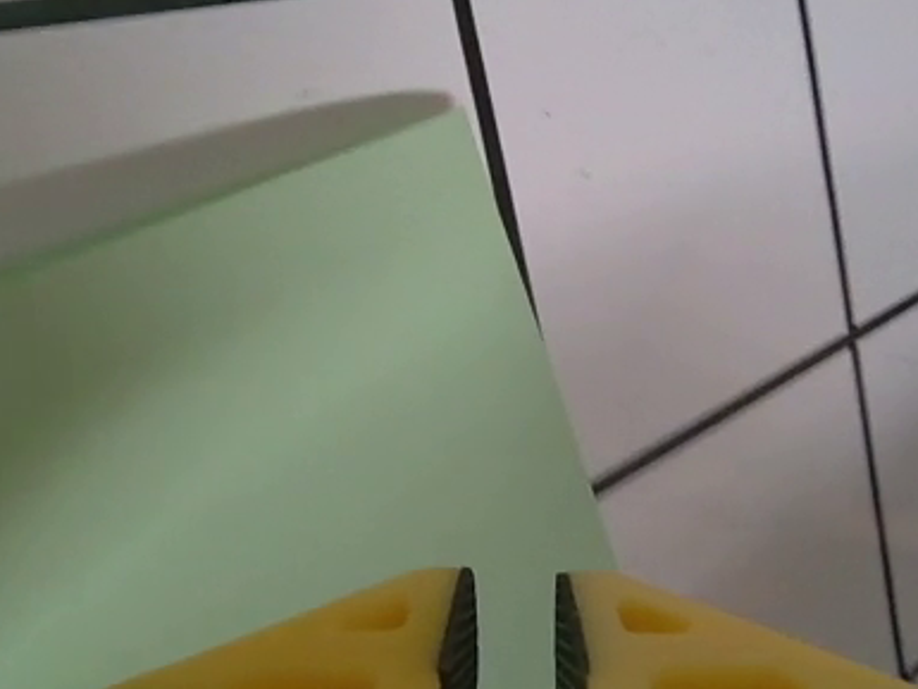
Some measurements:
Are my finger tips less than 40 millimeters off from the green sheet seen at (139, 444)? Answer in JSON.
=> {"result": false}
